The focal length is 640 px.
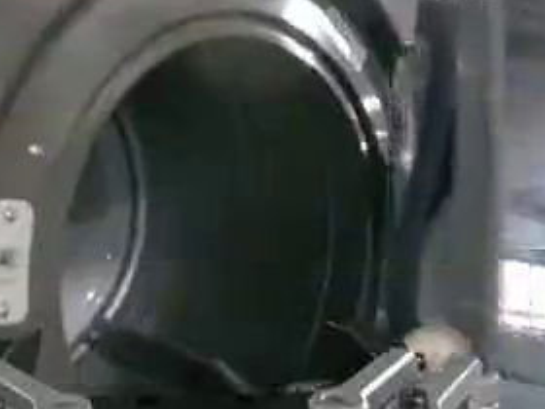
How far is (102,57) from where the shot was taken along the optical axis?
0.47 metres

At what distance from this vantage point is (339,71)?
0.70m

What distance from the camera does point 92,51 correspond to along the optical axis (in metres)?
0.47

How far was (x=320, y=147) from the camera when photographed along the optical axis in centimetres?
72.0

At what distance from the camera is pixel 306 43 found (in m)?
0.66

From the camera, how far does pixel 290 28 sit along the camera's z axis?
64.0cm

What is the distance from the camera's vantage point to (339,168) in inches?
28.87

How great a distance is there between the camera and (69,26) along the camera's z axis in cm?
44.9
